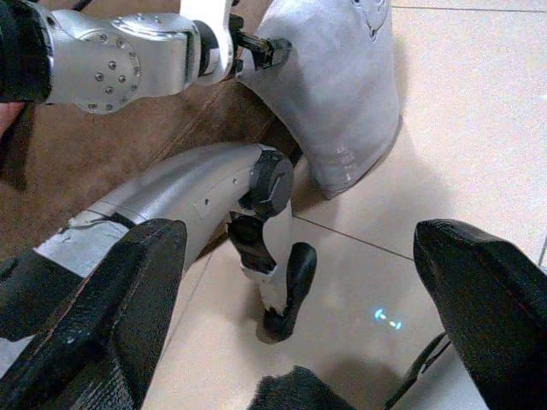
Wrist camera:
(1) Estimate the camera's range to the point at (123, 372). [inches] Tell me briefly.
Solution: From the lens, the point at (123, 372) is about 2.5 in away.
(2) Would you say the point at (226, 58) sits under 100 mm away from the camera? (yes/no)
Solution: No
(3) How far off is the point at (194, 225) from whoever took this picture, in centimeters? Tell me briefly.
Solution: The point at (194, 225) sits 31.9 cm from the camera.
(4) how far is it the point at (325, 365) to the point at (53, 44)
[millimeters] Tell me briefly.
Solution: distance from the point at (325, 365) to the point at (53, 44) is roughly 608 mm
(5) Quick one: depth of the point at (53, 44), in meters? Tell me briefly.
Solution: The distance from the camera to the point at (53, 44) is 0.198 m.
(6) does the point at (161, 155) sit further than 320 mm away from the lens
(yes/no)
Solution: Yes
